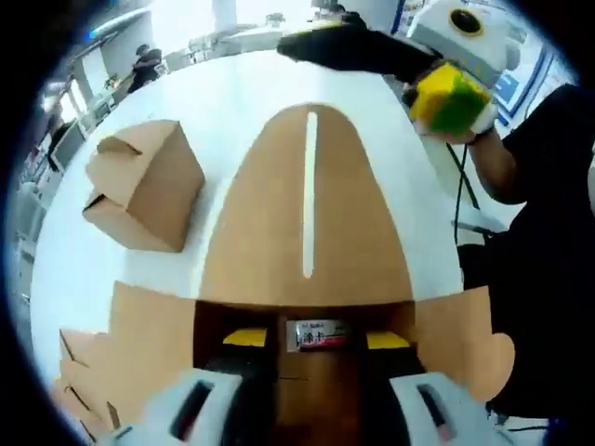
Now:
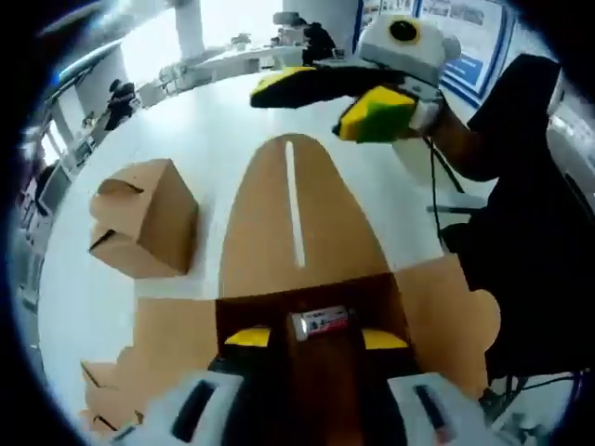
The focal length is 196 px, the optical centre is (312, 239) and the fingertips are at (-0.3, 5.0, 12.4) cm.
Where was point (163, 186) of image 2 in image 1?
[165, 150]
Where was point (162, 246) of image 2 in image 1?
[155, 218]
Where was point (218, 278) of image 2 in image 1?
[202, 271]
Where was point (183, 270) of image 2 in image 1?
[177, 249]
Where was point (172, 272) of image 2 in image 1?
[167, 248]
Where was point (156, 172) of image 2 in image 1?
[160, 134]
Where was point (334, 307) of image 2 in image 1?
[335, 320]
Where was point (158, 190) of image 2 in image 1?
[158, 155]
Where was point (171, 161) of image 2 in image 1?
[179, 124]
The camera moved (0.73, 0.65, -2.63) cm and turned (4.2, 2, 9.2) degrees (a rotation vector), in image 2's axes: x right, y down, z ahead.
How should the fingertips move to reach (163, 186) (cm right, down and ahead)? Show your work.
In image 1: (165, 150)
Lens distortion: too large to triangulate
Estimated depth ≈ 13.8 cm
Right of the camera ≈ -13.8 cm
Down from the camera ≈ -4.9 cm
From the fingertips = (right, down, depth) − fingertips = (-13.8, -4.9, 13.8) − (-0.3, 5.0, 12.4) = (-13.5, -9.9, 1.4) cm
Between the fingers? no
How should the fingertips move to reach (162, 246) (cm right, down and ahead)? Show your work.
In image 1: (155, 218)
Lens distortion: too large to triangulate
Estimated depth ≈ 13.7 cm
Right of the camera ≈ -13.3 cm
Down from the camera ≈ 0.7 cm
From the fingertips = (right, down, depth) − fingertips = (-13.3, 0.7, 13.7) − (-0.3, 5.0, 12.4) = (-13.0, -4.3, 1.3) cm
Between the fingers? no
